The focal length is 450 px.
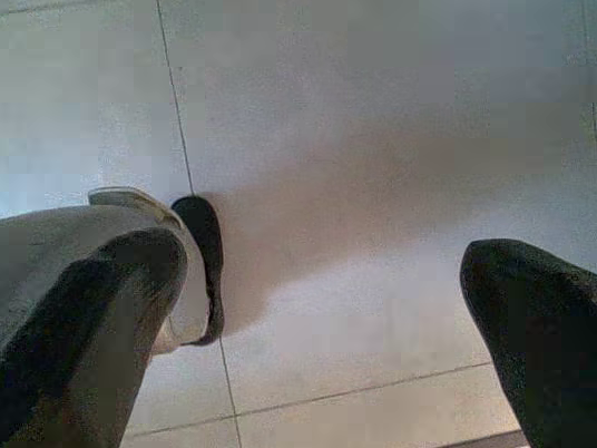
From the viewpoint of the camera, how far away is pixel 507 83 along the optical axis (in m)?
0.607

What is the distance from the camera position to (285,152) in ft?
1.916

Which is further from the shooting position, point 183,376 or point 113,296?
point 183,376

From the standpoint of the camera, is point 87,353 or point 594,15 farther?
point 594,15

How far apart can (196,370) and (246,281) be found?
14.4 cm

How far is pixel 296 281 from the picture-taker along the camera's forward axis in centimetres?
61.6

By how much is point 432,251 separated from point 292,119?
26.3 centimetres

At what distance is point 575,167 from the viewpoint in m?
0.635

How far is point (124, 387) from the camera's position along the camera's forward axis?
0.240 ft

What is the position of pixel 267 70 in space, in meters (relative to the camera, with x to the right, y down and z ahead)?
(-0.039, -0.194, 0.567)

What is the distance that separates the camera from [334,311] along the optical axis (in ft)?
2.064

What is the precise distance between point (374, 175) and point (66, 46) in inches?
16.55

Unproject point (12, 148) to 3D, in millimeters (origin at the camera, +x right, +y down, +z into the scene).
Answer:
(-357, -94, 544)

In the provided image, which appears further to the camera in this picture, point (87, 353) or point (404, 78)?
point (404, 78)

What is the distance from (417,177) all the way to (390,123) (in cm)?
8.1

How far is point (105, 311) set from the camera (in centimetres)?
6.5

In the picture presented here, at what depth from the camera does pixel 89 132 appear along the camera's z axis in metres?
0.553

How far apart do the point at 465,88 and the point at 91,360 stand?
62.6cm

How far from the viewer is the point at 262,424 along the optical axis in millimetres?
639

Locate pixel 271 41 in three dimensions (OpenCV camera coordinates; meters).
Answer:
(-0.035, -0.229, 0.563)

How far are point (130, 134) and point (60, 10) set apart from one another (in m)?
0.167
